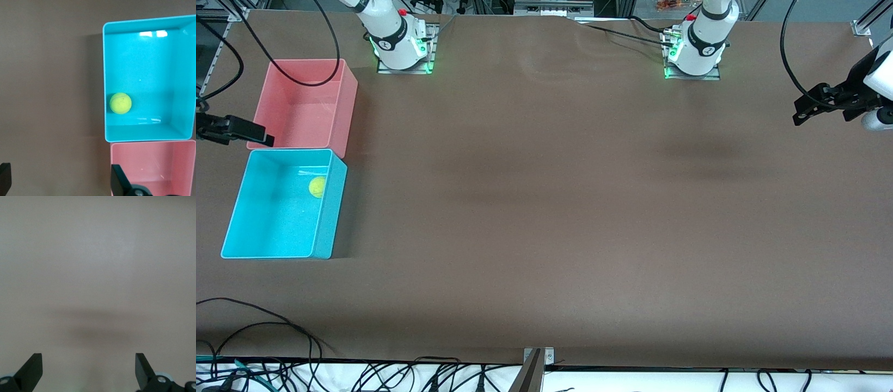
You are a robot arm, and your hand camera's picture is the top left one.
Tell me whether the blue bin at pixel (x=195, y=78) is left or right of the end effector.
Right.

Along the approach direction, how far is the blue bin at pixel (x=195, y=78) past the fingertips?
Around 28.0 cm.

